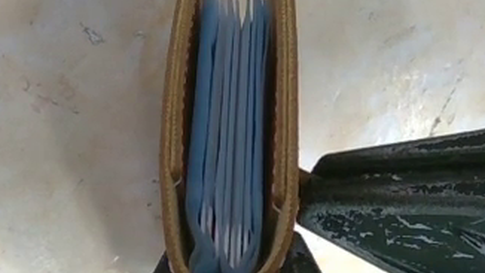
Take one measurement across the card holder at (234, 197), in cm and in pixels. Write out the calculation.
Real span ≈ 2.1 cm
Edges: (161, 199), (298, 197)
Span in the image = √((298 - 161)² + (199 - 197)²) = 137 px
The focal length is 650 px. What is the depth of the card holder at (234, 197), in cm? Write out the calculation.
Distance = focal length × real span / span in the image = 650 × 2.1 / 137 = 10.0 cm
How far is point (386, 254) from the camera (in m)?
0.15
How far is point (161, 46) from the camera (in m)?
0.16
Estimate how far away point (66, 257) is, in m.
0.17
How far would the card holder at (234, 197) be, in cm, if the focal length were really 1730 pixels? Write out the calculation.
Distance = focal length × real span / span in the image = 1730 × 2.1 / 137 = 26.5 cm
